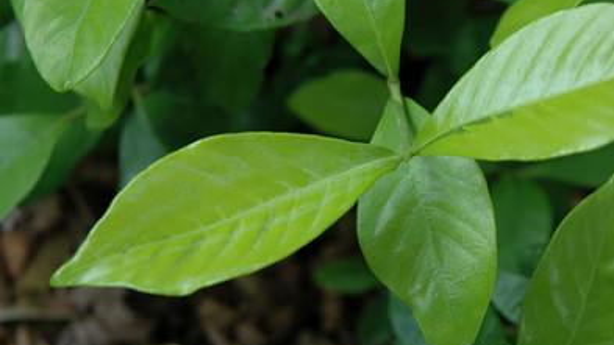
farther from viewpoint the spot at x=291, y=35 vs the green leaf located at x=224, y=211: the spot at x=291, y=35
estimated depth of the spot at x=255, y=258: 235 mm
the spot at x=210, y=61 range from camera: 339 mm
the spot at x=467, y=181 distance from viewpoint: 258 mm
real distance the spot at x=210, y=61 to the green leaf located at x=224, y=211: 110 mm
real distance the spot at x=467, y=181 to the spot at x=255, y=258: 55 mm
